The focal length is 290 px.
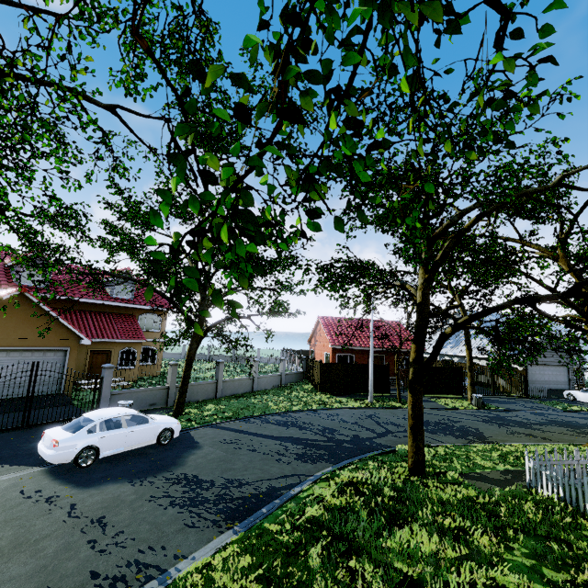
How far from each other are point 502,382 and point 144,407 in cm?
3164

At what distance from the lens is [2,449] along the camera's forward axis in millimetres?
10180

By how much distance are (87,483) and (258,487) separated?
4.90 meters

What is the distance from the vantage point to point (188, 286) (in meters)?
2.31

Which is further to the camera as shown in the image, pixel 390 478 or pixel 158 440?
pixel 158 440

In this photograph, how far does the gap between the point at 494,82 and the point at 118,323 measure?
27241mm

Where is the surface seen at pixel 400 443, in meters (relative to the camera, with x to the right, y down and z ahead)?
(4.83, 6.80, 13.39)

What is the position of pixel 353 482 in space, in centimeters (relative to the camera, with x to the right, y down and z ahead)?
(190, 607, 945)

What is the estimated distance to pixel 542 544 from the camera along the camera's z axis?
6410 mm

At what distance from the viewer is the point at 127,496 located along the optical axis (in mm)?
7914

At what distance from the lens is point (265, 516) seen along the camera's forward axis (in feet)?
24.3

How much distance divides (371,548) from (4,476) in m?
10.5

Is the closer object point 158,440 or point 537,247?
point 158,440

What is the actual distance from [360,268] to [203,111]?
416 inches

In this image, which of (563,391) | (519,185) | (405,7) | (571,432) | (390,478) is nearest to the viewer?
(405,7)

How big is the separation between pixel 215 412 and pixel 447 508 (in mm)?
12067

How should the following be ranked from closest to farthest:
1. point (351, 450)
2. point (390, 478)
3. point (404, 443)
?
1. point (390, 478)
2. point (351, 450)
3. point (404, 443)

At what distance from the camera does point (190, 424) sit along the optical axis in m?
14.3

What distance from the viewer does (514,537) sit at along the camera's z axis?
688cm

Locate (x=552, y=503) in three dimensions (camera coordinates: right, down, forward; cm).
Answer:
(706, 571, 803)

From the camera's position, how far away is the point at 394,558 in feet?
19.3

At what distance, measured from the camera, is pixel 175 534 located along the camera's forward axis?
258 inches

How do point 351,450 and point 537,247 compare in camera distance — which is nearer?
point 351,450
